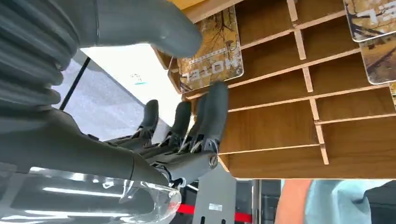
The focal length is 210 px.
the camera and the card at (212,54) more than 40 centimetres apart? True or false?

false

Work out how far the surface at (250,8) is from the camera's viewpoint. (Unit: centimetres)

roughly 15.2 centimetres

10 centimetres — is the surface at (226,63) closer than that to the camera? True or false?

false

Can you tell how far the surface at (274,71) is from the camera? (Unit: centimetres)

roughly 14.6 centimetres

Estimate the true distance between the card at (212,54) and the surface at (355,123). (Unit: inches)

roughly 6.0 inches

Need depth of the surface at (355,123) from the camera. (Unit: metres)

roughly 0.190 metres

